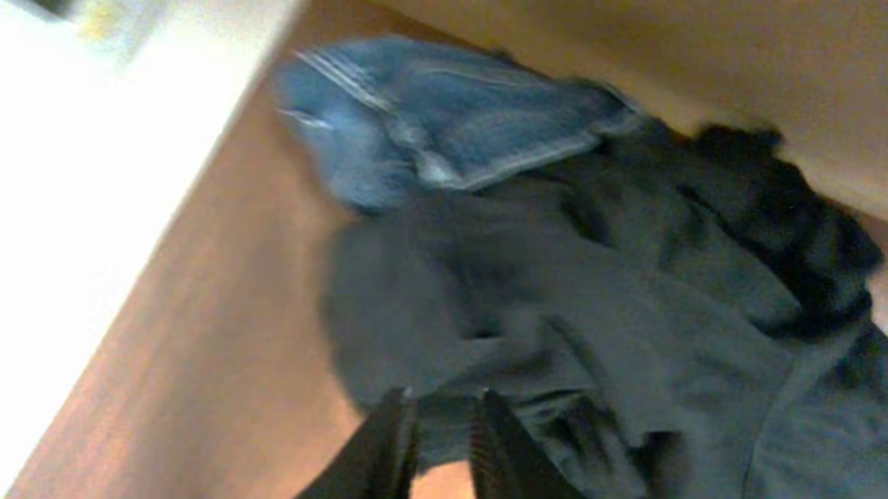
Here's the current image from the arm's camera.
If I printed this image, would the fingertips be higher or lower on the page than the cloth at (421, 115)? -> In the image, the fingertips appear lower than the cloth at (421, 115).
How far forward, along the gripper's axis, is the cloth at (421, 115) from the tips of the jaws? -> 220 millimeters more.
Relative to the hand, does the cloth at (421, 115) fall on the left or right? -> Left!
